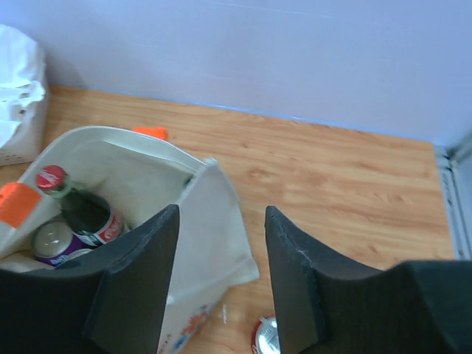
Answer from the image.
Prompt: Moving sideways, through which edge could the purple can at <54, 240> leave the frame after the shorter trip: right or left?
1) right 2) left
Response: 2

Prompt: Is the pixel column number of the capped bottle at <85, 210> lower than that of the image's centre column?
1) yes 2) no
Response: 1

